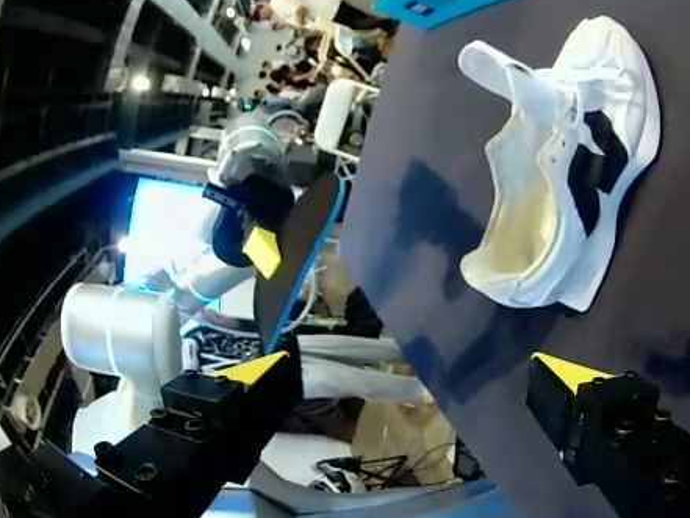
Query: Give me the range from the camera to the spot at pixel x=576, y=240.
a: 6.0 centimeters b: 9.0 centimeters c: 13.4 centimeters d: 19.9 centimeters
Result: d
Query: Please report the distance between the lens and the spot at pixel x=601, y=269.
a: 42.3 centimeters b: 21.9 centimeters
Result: b
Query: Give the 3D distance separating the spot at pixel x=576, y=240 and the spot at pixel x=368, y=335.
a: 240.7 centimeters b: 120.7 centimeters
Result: a
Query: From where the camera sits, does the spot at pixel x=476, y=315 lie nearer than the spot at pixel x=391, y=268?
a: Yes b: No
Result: a
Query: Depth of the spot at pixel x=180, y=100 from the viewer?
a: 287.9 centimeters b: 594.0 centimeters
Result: b
